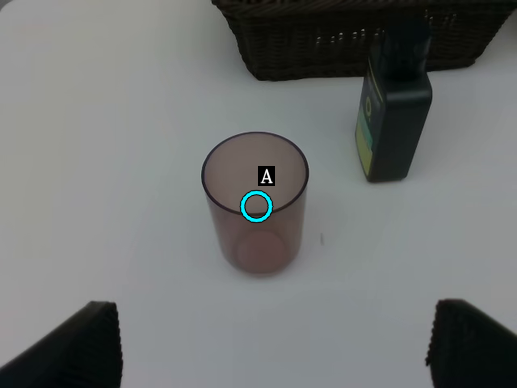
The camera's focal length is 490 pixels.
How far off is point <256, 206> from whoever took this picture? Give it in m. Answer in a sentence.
It's roughly 0.384 meters from the lens.
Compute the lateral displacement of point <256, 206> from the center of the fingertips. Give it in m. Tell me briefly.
Estimate: 0.008 meters left.
